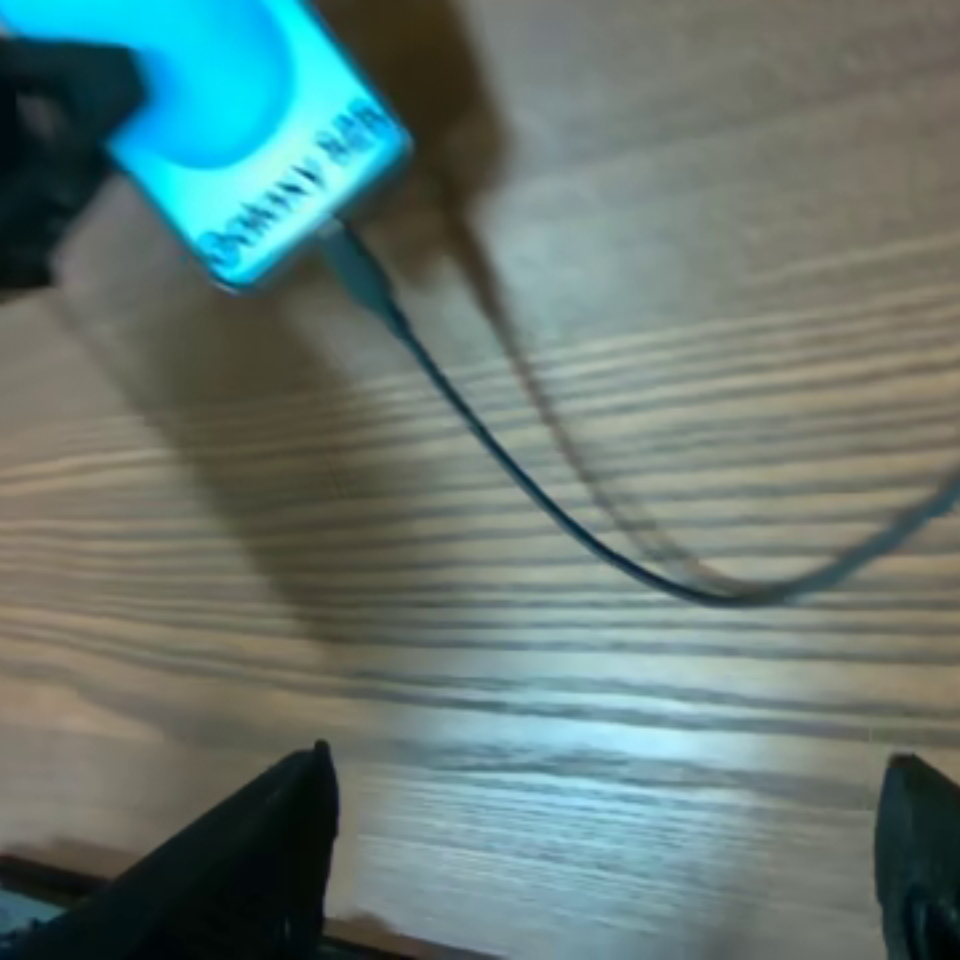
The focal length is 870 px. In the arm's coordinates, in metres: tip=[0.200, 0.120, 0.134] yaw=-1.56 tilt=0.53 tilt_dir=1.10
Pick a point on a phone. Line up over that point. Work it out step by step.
Phone: pixel (268, 137)
Spot straight below the gripper: (870, 519)
Gap right in the picture ≈ -0.156 m
Gap up in the picture ≈ 0.099 m
Picture right, in the arm's axes = (cos(yaw), sin(yaw)) = (cos(-1.56), sin(-1.56)) = (0.011, -1.000)
Picture up, in the arm's axes = (-sin(yaw), cos(yaw)) = (1.000, 0.011)
Move = gap right · picture right + gap up · picture up = -0.156 · (0.011, -1.000) + 0.099 · (1.000, 0.011) = (0.097, 0.157) m
Target = tip + move = (0.200, 0.120) + (0.097, 0.157) = (0.297, 0.277) m
Length of the move = √(0.097² + 0.157²) = 0.185 m
Lined up before moving (within 0.02 m)? 0.185 ≥ 0.02, so no
